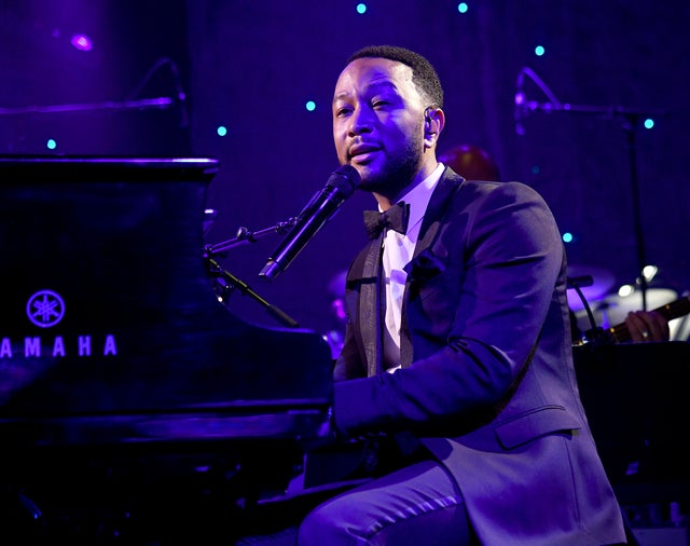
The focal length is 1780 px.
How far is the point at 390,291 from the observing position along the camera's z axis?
544 cm

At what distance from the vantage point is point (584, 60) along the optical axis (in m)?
13.0

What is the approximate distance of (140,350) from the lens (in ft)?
11.6

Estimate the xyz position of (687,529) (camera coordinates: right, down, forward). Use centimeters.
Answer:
(152, 114, 790)

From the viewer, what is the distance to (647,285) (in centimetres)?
1280

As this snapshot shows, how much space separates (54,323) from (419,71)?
2.76 m

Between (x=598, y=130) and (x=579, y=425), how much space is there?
846 centimetres

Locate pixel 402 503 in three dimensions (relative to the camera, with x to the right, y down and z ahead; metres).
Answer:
(0.14, 0.54, 4.21)

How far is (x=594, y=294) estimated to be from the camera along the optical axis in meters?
11.9

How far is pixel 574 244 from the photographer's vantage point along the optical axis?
41.9ft

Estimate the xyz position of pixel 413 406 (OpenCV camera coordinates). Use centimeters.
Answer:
(16, 32, 421)

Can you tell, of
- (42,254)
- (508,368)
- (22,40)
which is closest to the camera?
(42,254)

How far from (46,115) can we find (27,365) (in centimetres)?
789

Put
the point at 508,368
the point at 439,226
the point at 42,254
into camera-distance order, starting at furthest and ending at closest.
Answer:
the point at 439,226 > the point at 508,368 > the point at 42,254

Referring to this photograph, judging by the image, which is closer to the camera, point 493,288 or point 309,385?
point 309,385

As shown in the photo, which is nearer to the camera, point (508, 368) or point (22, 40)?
point (508, 368)

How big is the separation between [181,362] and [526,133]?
9.50 m

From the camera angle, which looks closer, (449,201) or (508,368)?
(508,368)

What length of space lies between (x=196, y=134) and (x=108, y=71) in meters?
0.96

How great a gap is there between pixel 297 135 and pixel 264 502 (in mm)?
7373

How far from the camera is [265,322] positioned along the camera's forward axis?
1234cm

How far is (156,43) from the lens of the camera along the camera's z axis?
12.2 m

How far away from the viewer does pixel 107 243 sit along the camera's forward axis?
3615 millimetres
